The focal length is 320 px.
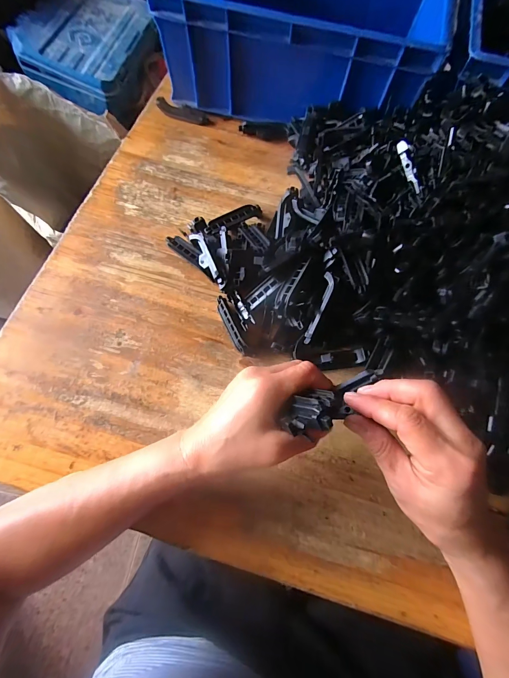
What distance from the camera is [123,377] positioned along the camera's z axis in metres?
0.320

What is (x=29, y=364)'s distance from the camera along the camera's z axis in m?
0.323

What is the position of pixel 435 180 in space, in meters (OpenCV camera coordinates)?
(0.169, -0.148, 0.295)

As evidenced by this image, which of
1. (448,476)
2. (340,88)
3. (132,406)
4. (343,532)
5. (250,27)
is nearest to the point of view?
(448,476)

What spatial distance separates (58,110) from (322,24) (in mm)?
564

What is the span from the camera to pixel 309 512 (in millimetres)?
285

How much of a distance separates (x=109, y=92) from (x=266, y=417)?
114.6 centimetres

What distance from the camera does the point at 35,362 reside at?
1.061 feet

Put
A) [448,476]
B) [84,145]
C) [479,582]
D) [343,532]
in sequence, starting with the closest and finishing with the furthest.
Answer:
[448,476]
[479,582]
[343,532]
[84,145]

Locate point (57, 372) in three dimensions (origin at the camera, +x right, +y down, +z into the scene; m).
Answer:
(-0.201, 0.035, 0.321)

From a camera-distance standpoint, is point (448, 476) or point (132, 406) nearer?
point (448, 476)

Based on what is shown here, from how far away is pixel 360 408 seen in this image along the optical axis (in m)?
0.219

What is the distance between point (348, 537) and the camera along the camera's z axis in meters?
0.278

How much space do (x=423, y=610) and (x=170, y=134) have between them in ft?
1.974

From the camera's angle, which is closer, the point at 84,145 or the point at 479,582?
the point at 479,582

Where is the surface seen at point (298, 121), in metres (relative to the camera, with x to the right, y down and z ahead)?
(0.058, -0.290, 0.419)

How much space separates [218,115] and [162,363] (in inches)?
14.69

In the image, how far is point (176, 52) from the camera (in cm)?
39.9

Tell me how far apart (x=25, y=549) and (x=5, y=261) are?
0.766m

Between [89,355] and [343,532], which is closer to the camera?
[343,532]

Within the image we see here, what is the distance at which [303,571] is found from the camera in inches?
10.52

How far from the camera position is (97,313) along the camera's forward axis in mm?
345

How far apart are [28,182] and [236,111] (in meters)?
0.566
